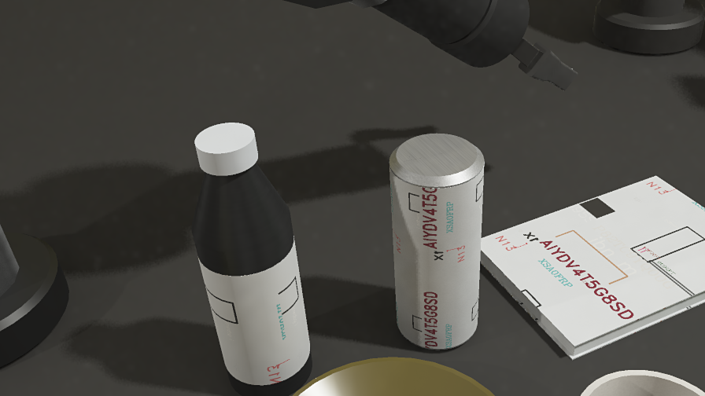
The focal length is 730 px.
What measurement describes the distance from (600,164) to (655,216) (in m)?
0.094

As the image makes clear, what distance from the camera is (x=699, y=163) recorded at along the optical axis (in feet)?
2.022

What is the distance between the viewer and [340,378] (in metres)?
0.429

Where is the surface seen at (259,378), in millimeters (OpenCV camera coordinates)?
(-55, 107, 431)

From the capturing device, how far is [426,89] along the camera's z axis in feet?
2.487

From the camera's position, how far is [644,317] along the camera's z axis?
46.5 cm

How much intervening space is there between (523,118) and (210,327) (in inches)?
14.44

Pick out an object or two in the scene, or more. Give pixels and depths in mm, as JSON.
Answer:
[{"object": "bottle", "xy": [249, 266], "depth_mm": 381}, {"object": "can", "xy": [437, 238], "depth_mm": 409}, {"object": "book", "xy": [604, 264], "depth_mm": 503}]

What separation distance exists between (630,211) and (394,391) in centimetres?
24.4

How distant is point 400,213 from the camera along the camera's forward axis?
1.354 feet

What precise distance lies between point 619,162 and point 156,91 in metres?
0.484

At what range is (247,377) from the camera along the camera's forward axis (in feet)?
1.419

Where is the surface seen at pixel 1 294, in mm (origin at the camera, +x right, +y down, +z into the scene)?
(-234, 64, 487)

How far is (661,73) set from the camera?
0.751 m

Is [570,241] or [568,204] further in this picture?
[568,204]

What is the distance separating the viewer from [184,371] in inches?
18.41

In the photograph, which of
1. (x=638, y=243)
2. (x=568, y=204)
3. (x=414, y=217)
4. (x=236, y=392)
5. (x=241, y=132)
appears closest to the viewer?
(x=241, y=132)

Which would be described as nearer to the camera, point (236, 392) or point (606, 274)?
point (236, 392)
